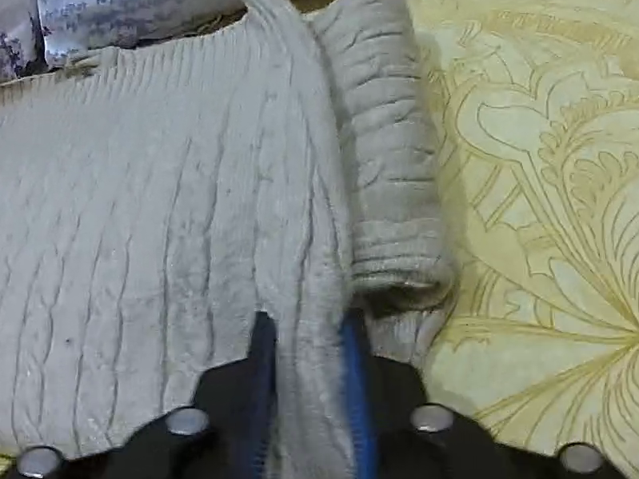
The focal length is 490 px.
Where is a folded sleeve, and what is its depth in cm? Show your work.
Position in the image: (385, 134)
Opposite edges: (344, 158), (437, 142)
Span in pixels = sqrt((437 - 344)^2 + (158 - 142)^2) = 94 px
Physical span ≈ 3.0 cm
Distance from the camera = focal length * physical span / span in pixels = 490 * 3.0 / 94 = 15.6 cm
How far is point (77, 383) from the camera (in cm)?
12.6
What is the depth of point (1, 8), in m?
0.280
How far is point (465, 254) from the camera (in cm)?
14.8
